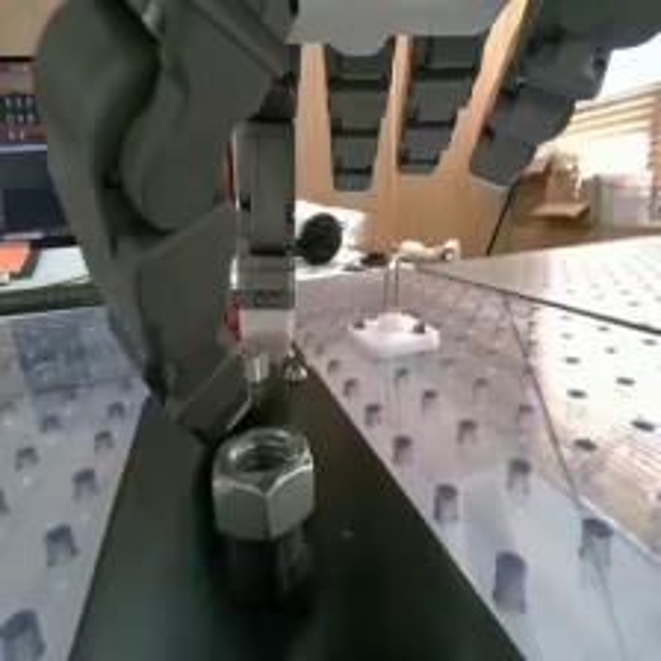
The camera's distance to the hex nut at (264, 479) comes out to 7.1 cm.
The hex nut at (264, 479) has a width of 1.8 cm.
